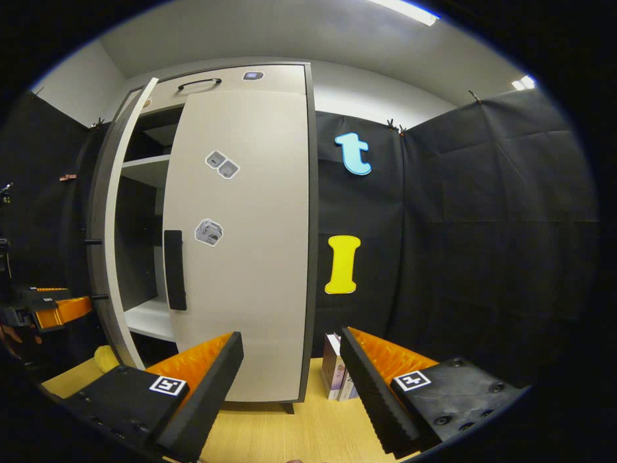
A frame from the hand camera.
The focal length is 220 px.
* **viewer distance to the spot at (x=189, y=258):** 12.1 in
* **the spot at (x=354, y=139) → the spot at (x=189, y=258) length:** 43.0 in
* **est. distance the spot at (x=377, y=100) to the spot at (x=425, y=159):** 28.9 in
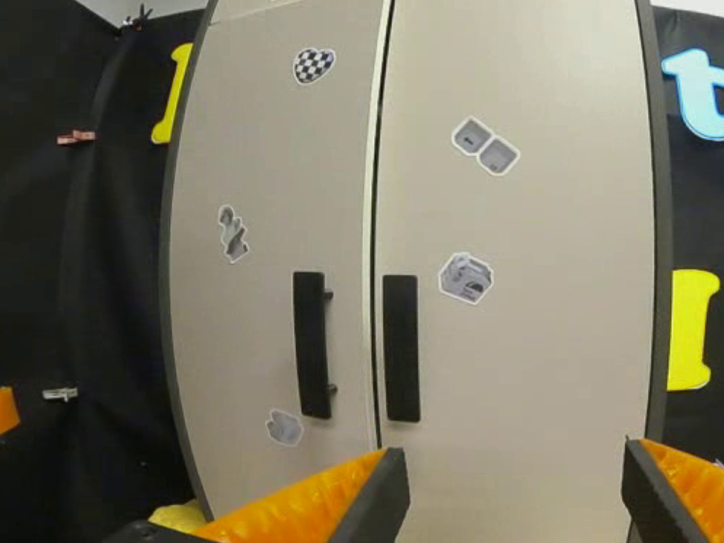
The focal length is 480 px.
* **viewer distance to the spot at (x=487, y=213):** 14.5 in
* **the spot at (x=124, y=281) → the spot at (x=681, y=197) length:** 53.3 in
* **est. distance the spot at (x=487, y=213) to the spot at (x=552, y=69):** 6.5 in
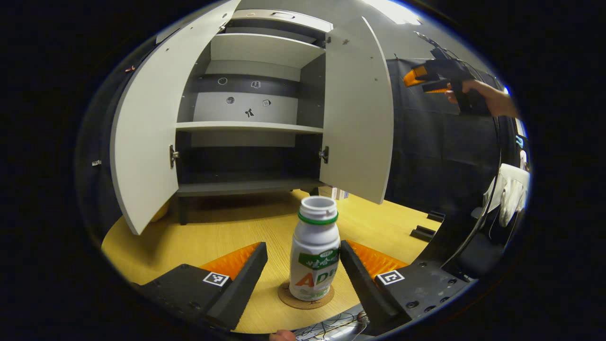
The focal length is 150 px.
* **viewer distance to the spot at (x=352, y=145):** 15.8 in
* **the spot at (x=352, y=145) → the spot at (x=274, y=172) length:** 14.8 in
* **est. distance the spot at (x=276, y=102) to the spot at (x=270, y=80):** 5.5 in
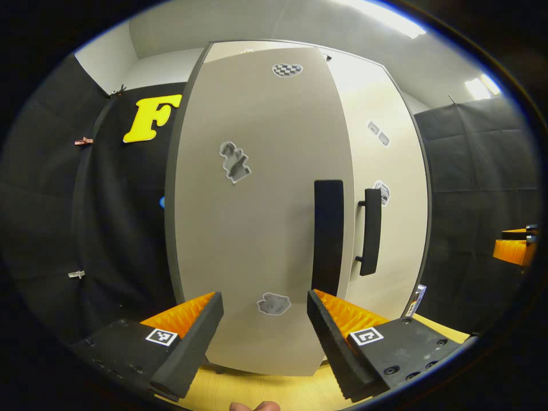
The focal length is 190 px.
* **viewer distance to the spot at (x=318, y=327):** 3.9 in
* **the spot at (x=126, y=228) → the spot at (x=132, y=247) length:** 3.7 in
* **est. distance the spot at (x=192, y=88) to the spot at (x=250, y=220):** 11.3 in
